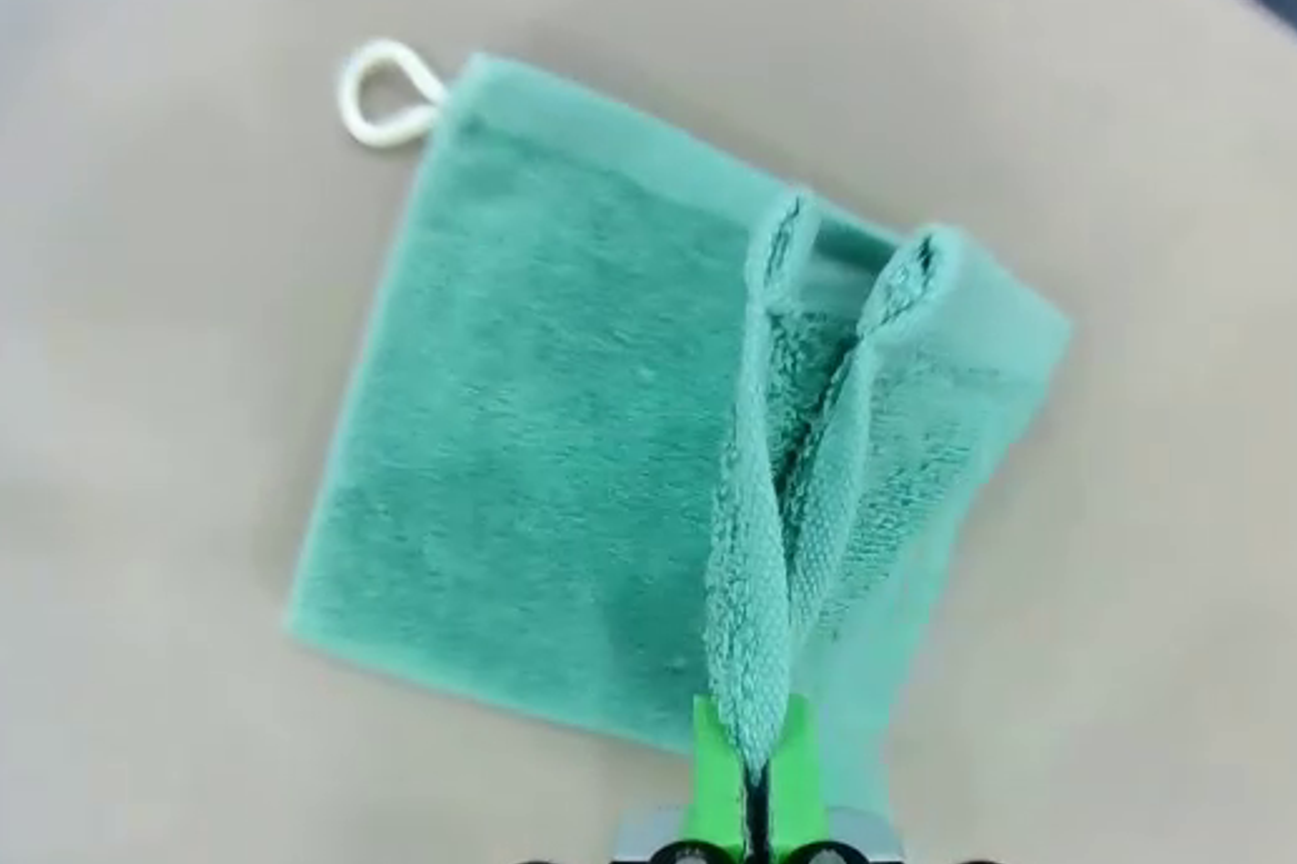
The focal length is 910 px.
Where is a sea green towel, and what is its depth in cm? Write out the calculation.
Position in the image: (674, 421)
Edges: (370, 335), (946, 560)
Apparent size = √((946 - 370)² + (560 - 335)²) = 618 px
Actual size ≈ 18.5 cm
Distance from the camera = focal length · actual size / apparent size = 910 · 18.5 / 618 = 27.2 cm
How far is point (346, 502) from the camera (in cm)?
24.0
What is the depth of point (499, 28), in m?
0.229
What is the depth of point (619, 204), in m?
0.243
